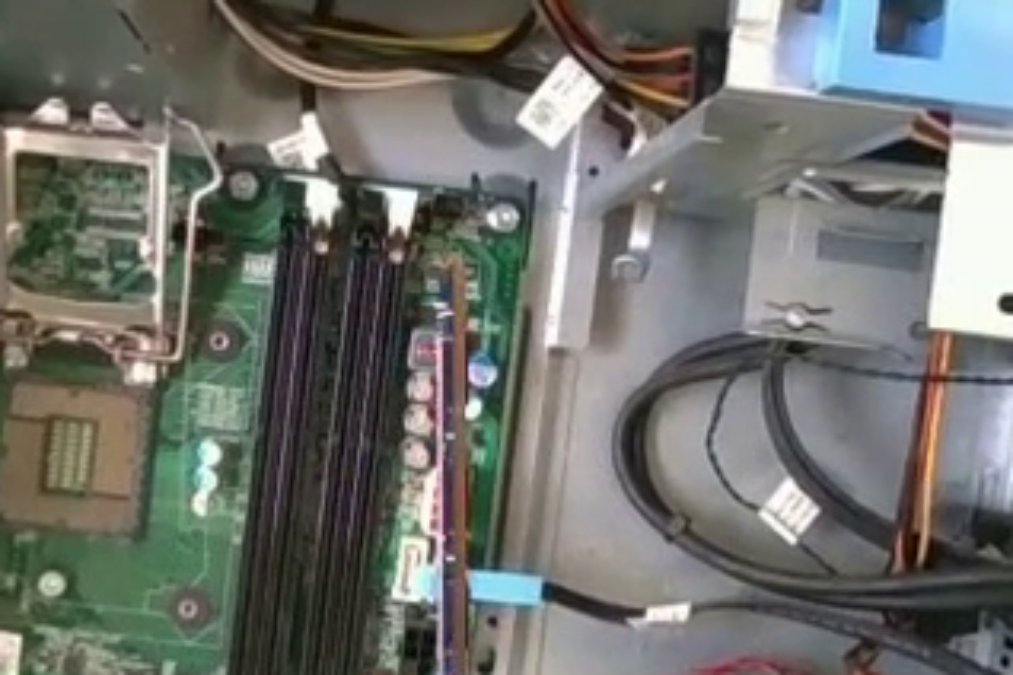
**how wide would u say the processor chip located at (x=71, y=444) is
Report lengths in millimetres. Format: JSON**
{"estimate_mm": 40}

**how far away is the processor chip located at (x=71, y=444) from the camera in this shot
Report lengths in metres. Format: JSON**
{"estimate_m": 0.348}

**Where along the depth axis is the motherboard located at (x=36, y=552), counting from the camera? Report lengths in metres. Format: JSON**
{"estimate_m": 0.350}

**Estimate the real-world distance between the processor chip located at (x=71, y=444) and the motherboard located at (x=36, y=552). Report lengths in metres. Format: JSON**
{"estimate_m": 0.032}

